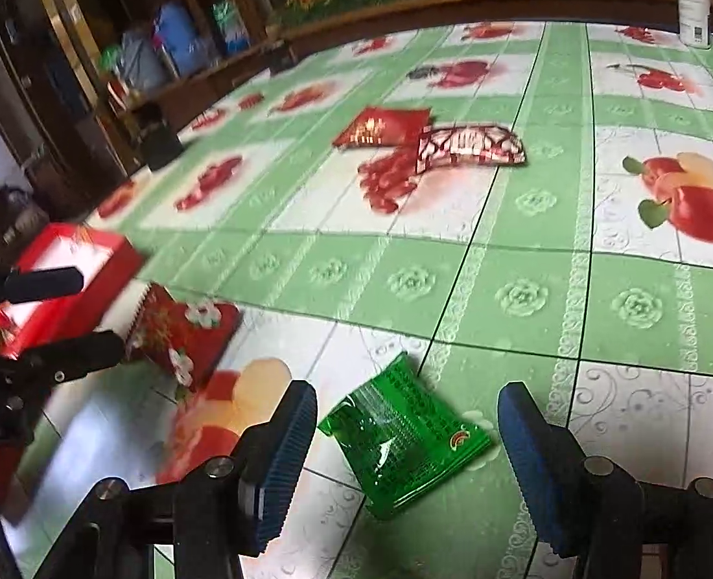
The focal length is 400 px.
[INFO] distance camera to the tablecloth at <588, 295>: 0.150 m
[INFO] the surface at <504, 420> z-depth: 0.104 m
[INFO] deeper object, the surface at <455, 137> vs the green snack packet at <404, 434>: The surface at <455, 137>
[INFO] more distant: the surface at <604, 197> or the surface at <636, 64>: The surface at <636, 64>
